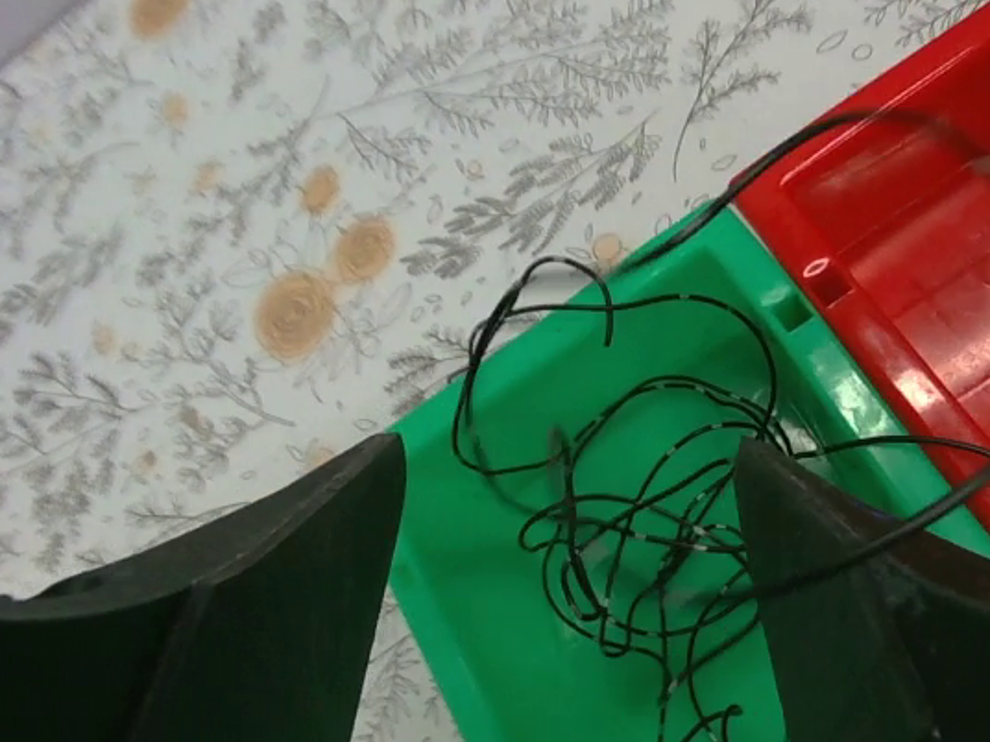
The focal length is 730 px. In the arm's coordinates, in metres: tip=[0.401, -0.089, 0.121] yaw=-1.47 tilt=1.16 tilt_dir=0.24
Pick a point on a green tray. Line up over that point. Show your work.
Green tray: pixel (556, 717)
Where the gripper would land: (661, 493)
Error right in the picture ≈ -0.020 m
Error up in the picture ≈ -0.060 m
Picture right, in the arm's axes = (cos(yaw), sin(yaw)) = (cos(-1.47), sin(-1.47)) = (0.101, -0.995)
Picture up, in the arm's axes = (-sin(yaw), cos(yaw)) = (0.995, 0.101)
Move = error right × picture right + error up × picture up = -0.020 × (0.101, -0.995) + (-0.060) × (0.995, 0.101) = (-0.062, 0.014) m
Goal = tip + move = (0.401, -0.089) + (-0.062, 0.014) = (0.339, -0.075) m
Length of the move = √((-0.062)² + 0.014²) = 0.064 m
Lined up to begin with (within 0.02 m)? 0.064 ≥ 0.02, so no
